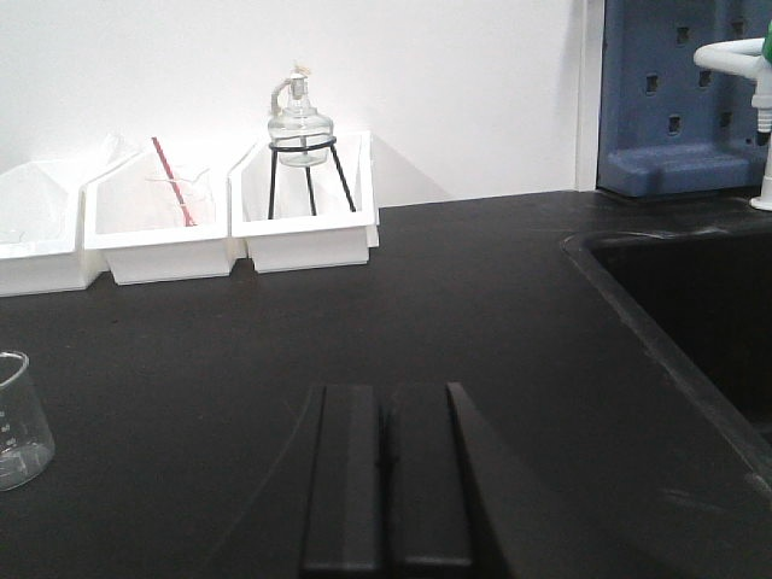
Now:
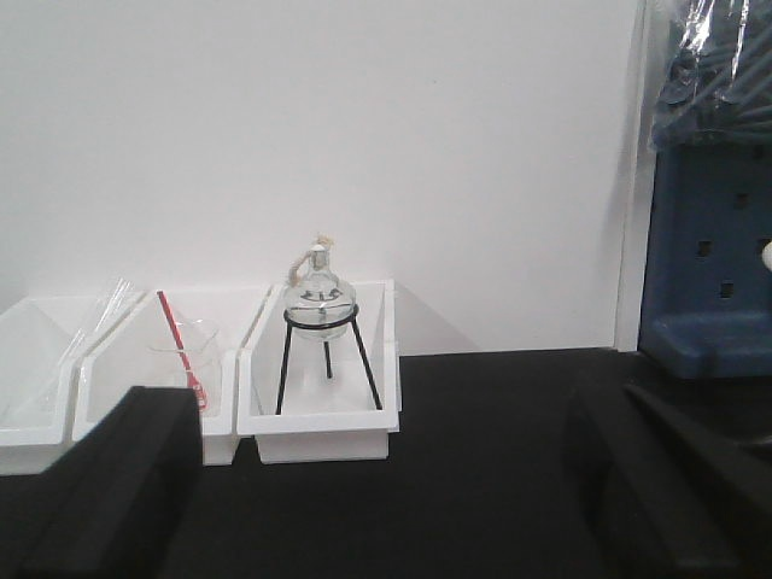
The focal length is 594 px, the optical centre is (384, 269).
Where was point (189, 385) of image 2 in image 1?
[186, 219]
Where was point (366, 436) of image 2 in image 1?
[346, 238]
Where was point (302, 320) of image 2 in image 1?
[285, 144]
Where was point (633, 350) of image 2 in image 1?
[592, 189]
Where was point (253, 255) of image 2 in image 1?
[238, 111]
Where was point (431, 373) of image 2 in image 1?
[407, 215]
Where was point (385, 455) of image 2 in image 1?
[365, 260]
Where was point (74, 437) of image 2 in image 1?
[86, 246]
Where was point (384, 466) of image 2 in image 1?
[364, 267]
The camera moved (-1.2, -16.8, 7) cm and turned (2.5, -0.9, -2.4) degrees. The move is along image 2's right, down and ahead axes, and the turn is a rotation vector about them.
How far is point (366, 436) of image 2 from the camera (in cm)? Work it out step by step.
In image 1: (346, 238)
Lens distortion: small
Corrected for the turn = (346, 238) rotated by (-2.5, 0.9, 2.4) degrees = (356, 263)
Parallax in y = 263 - 436 = -173 px
Pixels from centre = 263 - 269 = -6 px
Depth = (focal length * move down - pixels from centre * move ahead) / parallax = (594 * (-16.8) - (-6) * 7) / (-173) = (-9979.2 - (-42)) / (-173) = -9937.2 / (-173) = 57.4 cm
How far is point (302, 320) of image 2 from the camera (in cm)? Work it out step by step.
In image 1: (285, 144)
Lens distortion: small
Corrected for the turn = (285, 144) rotated by (-2.5, 0.9, 2.4) degrees = (300, 167)
Parallax in y = 167 - 320 = -153 px
Pixels from centre = 167 - 269 = -102 px
Depth = (focal length * move down - pixels from centre * move ahead) / parallax = (594 * (-16.8) - (-102) * 7) / (-153) = (-9979.2 - (-714)) / (-153) = -9265.2 / (-153) = 60.6 cm
